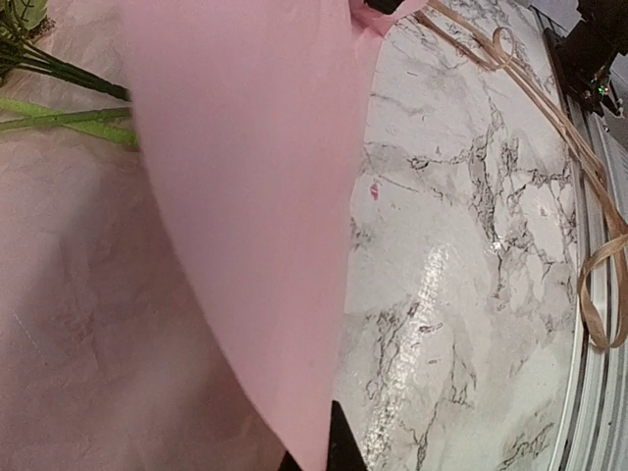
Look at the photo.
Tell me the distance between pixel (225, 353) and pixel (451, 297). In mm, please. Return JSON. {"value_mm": 102}
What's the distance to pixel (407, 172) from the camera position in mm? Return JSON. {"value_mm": 169}
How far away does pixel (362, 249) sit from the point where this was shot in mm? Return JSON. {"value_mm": 146}
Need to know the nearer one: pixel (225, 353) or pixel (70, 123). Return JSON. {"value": "pixel (225, 353)"}
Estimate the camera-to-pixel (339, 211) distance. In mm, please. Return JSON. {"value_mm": 150}
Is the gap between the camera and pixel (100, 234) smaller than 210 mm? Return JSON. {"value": true}
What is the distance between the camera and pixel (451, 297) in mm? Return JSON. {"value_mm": 145}
